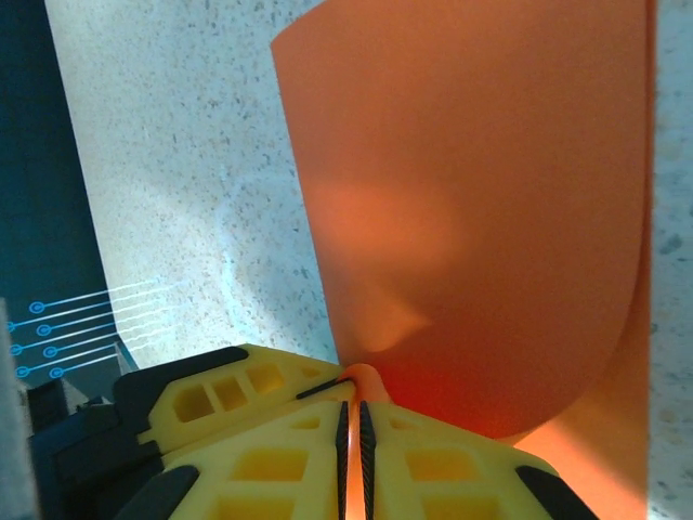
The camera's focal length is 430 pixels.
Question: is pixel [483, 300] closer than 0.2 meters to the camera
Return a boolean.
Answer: True

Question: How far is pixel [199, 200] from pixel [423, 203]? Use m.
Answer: ~0.161 meters.

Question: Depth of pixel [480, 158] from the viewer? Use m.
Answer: ~0.090 meters.

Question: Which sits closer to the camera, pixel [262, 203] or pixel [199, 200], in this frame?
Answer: Pixel [262, 203].

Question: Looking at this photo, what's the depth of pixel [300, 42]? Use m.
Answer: ~0.129 meters.

